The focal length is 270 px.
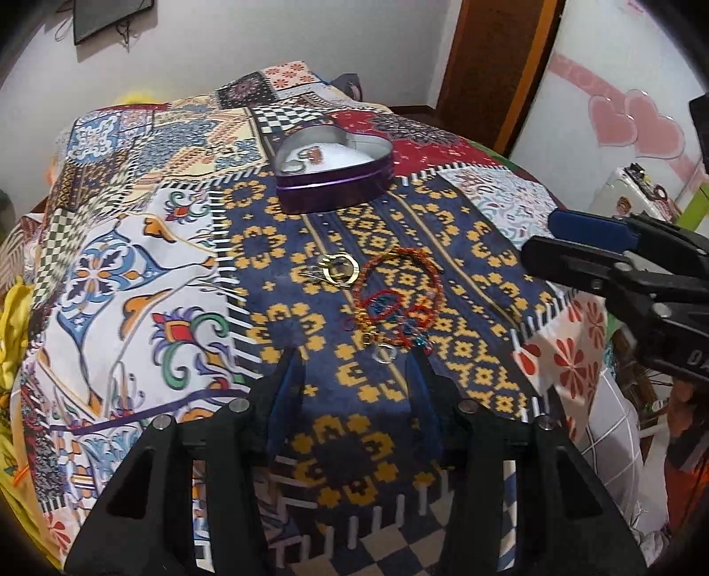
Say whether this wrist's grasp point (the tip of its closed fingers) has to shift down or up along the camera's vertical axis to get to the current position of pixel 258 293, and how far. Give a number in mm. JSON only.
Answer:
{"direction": "up", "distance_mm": 30}

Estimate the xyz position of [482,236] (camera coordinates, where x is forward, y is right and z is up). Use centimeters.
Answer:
(18.2, 9.2, 3.6)

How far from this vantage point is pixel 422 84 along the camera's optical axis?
1.651 metres

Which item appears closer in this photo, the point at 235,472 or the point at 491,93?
the point at 235,472

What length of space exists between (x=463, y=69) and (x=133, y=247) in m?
2.150

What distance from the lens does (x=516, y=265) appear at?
16.7 cm

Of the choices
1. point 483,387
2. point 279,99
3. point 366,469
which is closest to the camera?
point 366,469

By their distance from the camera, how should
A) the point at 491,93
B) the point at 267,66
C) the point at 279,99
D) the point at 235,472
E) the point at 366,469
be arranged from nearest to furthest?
the point at 235,472
the point at 366,469
the point at 279,99
the point at 267,66
the point at 491,93

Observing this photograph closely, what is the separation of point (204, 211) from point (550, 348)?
0.899 feet

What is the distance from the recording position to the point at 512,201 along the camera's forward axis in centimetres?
20.3

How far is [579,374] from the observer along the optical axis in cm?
12.4

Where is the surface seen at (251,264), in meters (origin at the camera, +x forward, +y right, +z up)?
(0.168, -0.068, 0.014)

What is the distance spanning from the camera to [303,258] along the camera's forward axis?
0.569 ft

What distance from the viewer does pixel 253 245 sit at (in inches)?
7.02

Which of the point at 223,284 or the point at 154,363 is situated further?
the point at 223,284

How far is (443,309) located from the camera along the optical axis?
147 mm

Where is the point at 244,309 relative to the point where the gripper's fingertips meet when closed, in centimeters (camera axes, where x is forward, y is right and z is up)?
(1.0, -6.0, 2.2)

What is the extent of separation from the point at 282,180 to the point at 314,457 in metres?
0.170

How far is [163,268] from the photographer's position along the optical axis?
155mm

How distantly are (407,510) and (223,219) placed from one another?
0.221 meters

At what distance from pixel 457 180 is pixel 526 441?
0.213 m

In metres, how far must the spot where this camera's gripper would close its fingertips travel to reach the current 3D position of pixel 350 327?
0.018

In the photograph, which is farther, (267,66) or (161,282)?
(267,66)

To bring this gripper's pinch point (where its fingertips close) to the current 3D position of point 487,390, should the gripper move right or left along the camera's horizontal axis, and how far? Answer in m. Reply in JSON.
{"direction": "right", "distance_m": 0.064}

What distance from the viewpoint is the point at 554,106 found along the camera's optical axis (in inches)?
26.71

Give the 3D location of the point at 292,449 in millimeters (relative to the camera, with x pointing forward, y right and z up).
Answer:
(94, -25, -66)

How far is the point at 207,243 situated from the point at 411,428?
181mm
